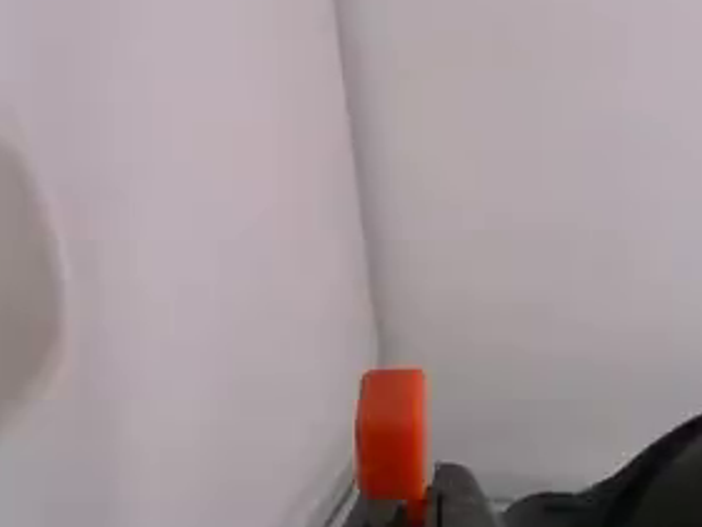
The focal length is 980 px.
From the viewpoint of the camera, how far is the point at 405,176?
0.996 m

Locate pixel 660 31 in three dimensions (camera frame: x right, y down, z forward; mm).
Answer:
(283, -212, 859)

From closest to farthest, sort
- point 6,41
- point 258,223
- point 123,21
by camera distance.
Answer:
1. point 6,41
2. point 123,21
3. point 258,223

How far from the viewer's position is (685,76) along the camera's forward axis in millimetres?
864

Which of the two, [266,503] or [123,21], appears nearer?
[123,21]

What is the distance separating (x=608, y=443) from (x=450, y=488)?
0.954m

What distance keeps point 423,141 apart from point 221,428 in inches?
15.04

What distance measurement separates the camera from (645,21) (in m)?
0.861

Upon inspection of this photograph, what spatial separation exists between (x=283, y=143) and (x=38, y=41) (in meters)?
0.322

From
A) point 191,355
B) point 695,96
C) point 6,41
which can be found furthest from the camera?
point 695,96

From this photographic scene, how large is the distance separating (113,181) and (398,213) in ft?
1.466

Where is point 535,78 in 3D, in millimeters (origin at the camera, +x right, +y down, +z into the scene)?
(177, -177, 915)

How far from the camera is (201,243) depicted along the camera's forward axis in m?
0.710

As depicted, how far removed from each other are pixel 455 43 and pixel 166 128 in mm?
371

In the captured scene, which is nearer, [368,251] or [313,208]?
[313,208]

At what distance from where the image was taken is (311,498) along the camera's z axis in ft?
2.914

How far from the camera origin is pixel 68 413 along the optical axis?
0.570 metres

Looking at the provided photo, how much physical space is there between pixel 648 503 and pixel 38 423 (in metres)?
0.378

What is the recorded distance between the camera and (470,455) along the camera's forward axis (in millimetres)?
1062

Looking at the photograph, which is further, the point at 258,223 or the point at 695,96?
the point at 695,96

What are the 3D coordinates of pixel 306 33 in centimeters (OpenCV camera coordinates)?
(-4.1, -21.1, 88.5)

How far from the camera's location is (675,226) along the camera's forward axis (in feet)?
2.993

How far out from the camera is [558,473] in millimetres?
1026
